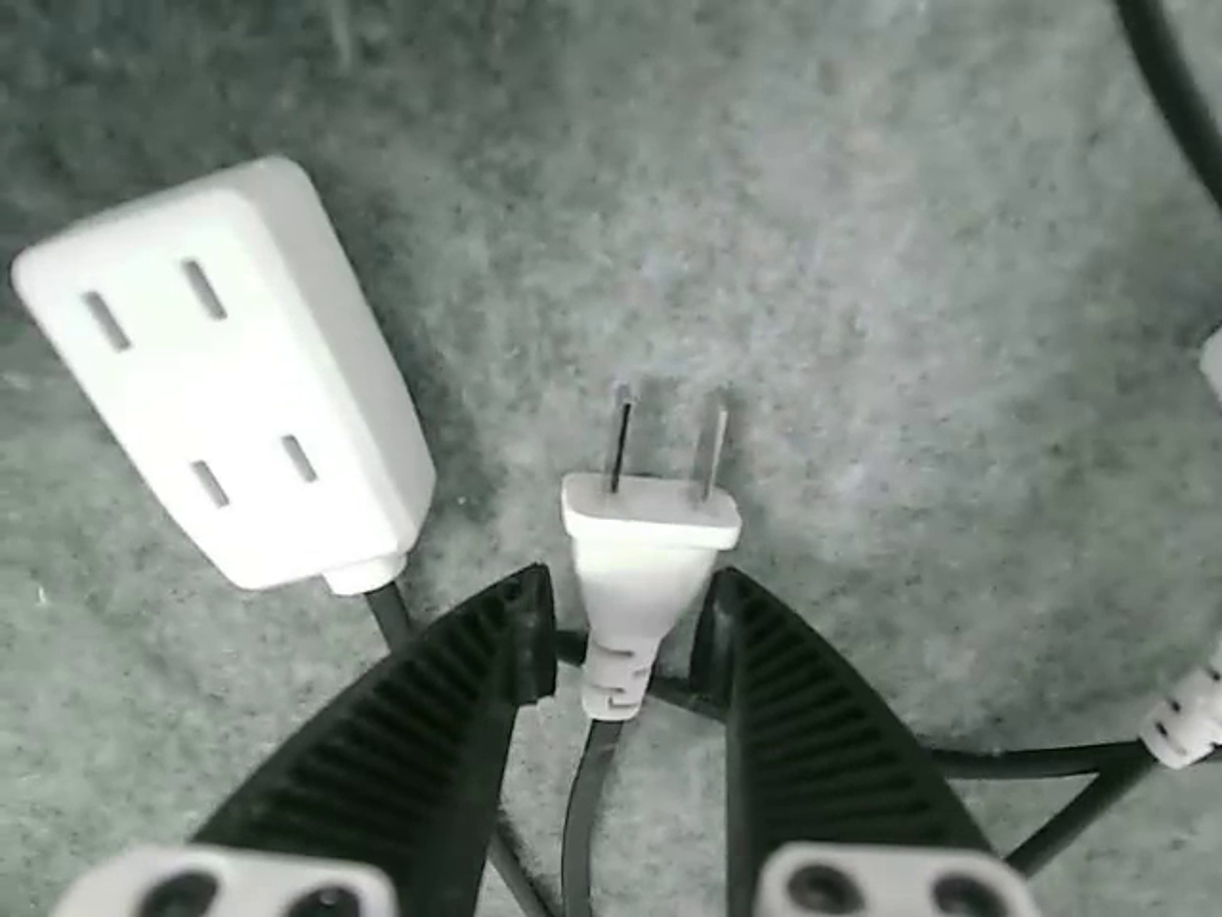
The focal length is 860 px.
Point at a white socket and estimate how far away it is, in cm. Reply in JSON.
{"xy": [231, 373], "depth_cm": 9.8}
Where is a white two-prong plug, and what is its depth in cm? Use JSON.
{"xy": [648, 537], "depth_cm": 11.6}
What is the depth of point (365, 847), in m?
0.080
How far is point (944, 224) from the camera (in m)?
0.108
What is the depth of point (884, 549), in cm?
13.0
